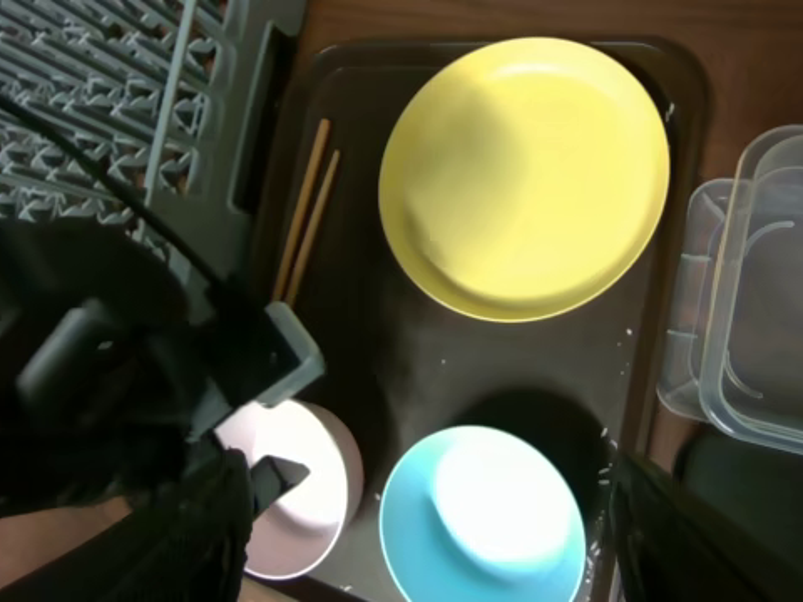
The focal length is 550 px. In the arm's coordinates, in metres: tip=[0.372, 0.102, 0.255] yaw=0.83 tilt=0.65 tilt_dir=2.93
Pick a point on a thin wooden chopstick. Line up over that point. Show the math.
Thin wooden chopstick: pixel (323, 124)
Spot straight below the gripper: (578, 405)
Gap right in the image ~ -0.184 m
Gap up in the image ~ 0.210 m
Image right, in the arm's axes = (cos(yaw), sin(yaw)) = (cos(0.83), sin(0.83)) = (0.675, 0.738)
Image up, in the arm's axes = (-sin(yaw), cos(yaw)) = (-0.738, 0.675)
Move = gap right * image right + gap up * image up = -0.184 * (0.675, 0.738) + 0.210 * (-0.738, 0.675) = (-0.279, 0.006) m
Goal = tip + move = (0.372, 0.102) + (-0.279, 0.006) = (0.093, 0.108) m
Length of the move = sqrt((-0.279)**2 + 0.006**2) = 0.279 m
Lined up before the move (within 0.02 m)? 0.279 >= 0.02, so no
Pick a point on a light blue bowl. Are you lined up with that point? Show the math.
Light blue bowl: pixel (439, 576)
Spot straight below the gripper: (578, 405)
Gap right in the image ~ -0.083 m
Gap up in the image ~ -0.105 m
Image right, in the arm's axes = (cos(yaw), sin(yaw)) = (cos(0.83), sin(0.83)) = (0.675, 0.738)
Image up, in the arm's axes = (-sin(yaw), cos(yaw)) = (-0.738, 0.675)
Move = gap right * image right + gap up * image up = -0.083 * (0.675, 0.738) + (-0.105) * (-0.738, 0.675) = (0.021, -0.132) m
Goal = tip + move = (0.372, 0.102) + (0.021, -0.132) = (0.393, -0.030) m
Length of the move = sqrt(0.021**2 + (-0.132)**2) = 0.134 m
Lined up (within 0.02 m)? 0.134 >= 0.02, so no
